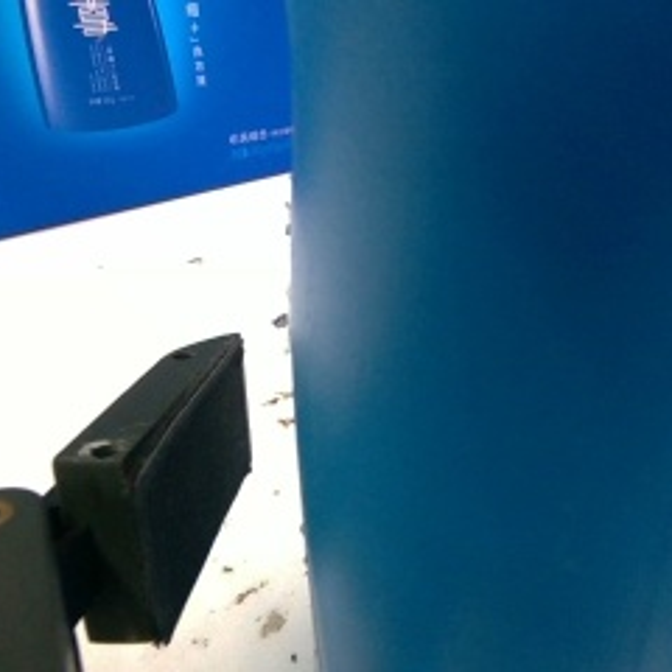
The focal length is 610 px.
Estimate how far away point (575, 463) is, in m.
0.046
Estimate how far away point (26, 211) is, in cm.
30.6
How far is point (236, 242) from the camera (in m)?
0.308
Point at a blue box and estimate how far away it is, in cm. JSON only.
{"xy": [23, 116], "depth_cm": 28.8}
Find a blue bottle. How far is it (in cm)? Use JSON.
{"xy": [93, 37], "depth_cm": 29.3}
